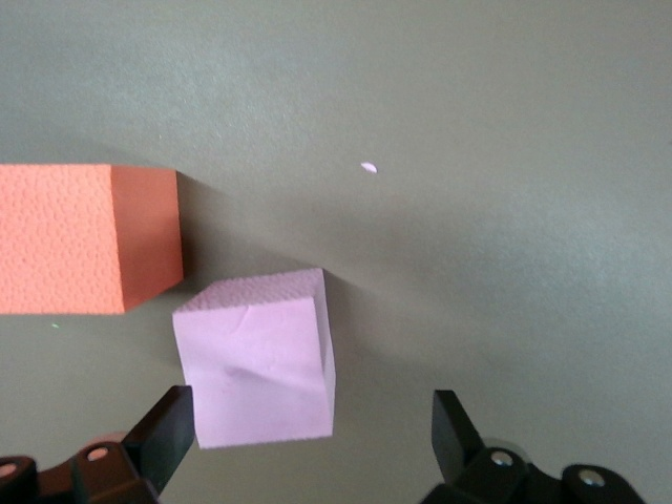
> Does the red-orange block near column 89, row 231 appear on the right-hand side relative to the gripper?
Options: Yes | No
No
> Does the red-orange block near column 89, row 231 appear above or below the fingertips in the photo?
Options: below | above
above
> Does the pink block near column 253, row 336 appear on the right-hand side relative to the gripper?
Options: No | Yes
No
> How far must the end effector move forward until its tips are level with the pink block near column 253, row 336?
0.7 centimetres
